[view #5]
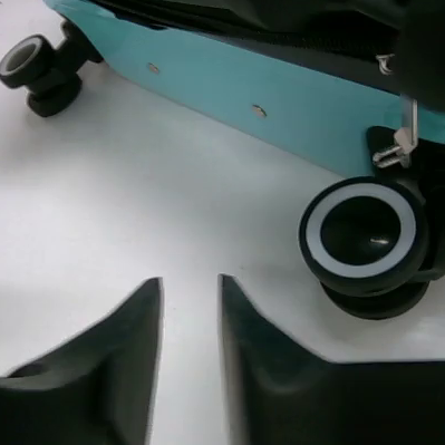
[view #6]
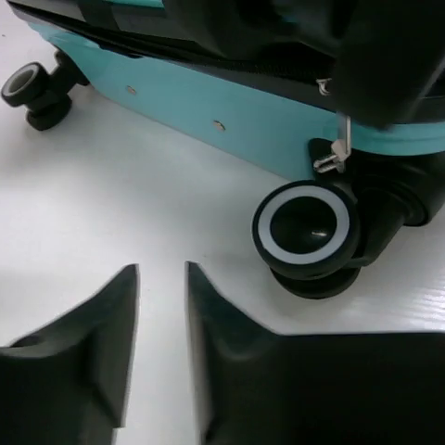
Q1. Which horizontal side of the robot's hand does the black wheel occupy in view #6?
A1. Left.

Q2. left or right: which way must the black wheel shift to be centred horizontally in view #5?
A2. Right.

